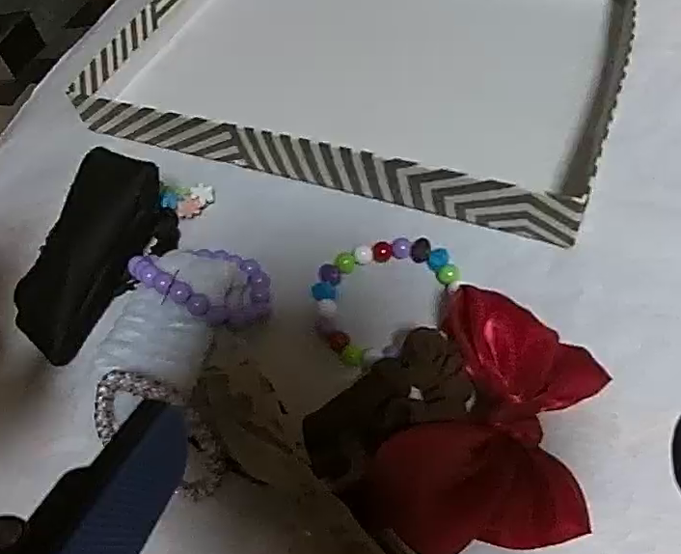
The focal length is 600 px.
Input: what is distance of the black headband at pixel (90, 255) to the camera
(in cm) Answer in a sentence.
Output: The black headband at pixel (90, 255) appears at a camera distance of 27.2 centimeters.
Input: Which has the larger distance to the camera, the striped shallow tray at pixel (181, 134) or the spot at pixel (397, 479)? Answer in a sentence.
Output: Of the striped shallow tray at pixel (181, 134) and the spot at pixel (397, 479), the camera is farther from the striped shallow tray at pixel (181, 134).
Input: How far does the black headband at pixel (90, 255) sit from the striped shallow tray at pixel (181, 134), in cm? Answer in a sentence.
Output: Going straight from the striped shallow tray at pixel (181, 134) to the black headband at pixel (90, 255) covers 9.4 centimeters.
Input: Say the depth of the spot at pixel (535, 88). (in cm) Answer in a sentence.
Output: The spot at pixel (535, 88) sits 31.7 centimeters from the camera.
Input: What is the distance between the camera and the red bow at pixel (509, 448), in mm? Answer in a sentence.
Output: The distance from the camera to the red bow at pixel (509, 448) is 201 millimeters.
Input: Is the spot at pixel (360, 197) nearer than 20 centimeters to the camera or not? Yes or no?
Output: no
